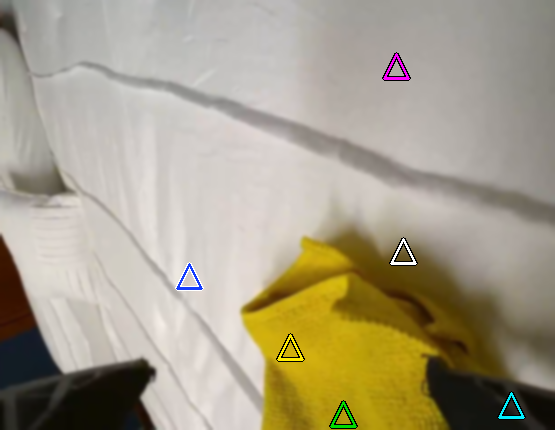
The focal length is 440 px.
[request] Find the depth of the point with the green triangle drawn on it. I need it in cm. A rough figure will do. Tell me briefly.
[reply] 16 centimetres, roughly.
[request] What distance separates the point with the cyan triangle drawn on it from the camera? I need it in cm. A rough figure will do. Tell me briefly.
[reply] 8 centimetres or so.
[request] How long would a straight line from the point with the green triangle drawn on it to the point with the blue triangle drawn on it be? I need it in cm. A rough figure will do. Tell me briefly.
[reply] About 26 centimetres, straight-line.
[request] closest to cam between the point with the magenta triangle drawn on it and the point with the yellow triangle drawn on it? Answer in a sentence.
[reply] The point with the magenta triangle drawn on it is nearer.
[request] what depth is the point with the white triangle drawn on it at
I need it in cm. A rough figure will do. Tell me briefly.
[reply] Roughly 14 centimetres.
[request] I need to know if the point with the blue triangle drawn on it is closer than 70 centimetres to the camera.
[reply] Yes
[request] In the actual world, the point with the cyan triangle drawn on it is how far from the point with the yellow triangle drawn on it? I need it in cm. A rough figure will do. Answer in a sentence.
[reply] That's roughly 12 centimetres.
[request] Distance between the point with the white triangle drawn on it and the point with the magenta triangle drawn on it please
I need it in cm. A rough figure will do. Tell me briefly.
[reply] Approximately 6 centimetres.
